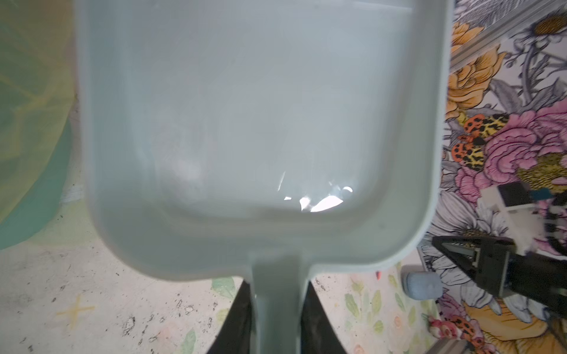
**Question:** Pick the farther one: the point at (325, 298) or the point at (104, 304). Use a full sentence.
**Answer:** In this photo, of the point at (325, 298) and the point at (104, 304), the more distant one is the point at (325, 298).

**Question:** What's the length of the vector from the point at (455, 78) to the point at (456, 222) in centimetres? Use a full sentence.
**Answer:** Measured point to point, the point at (455, 78) and the point at (456, 222) are 42.7 centimetres apart.

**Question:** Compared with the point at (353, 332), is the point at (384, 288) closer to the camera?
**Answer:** No

